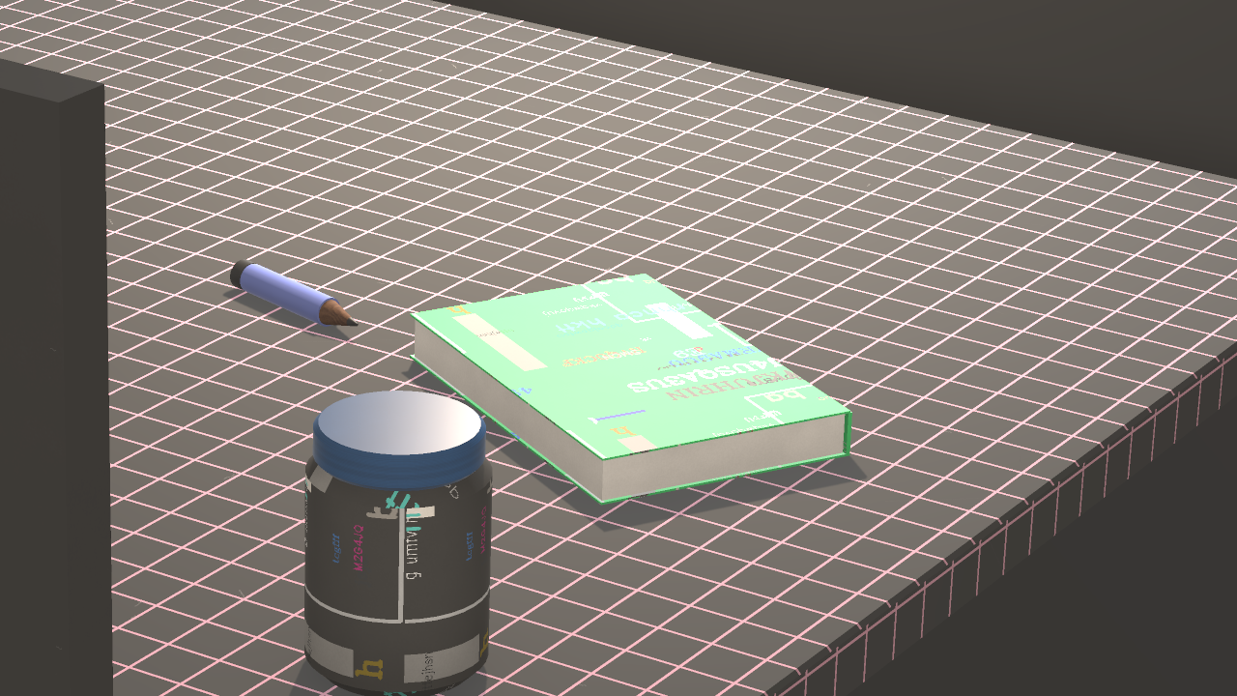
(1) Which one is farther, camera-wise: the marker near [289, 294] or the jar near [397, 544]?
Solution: The marker.
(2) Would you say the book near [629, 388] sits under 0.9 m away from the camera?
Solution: No.
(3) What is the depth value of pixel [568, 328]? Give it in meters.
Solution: 1.93 m.
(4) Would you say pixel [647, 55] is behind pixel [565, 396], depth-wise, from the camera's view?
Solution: Yes.
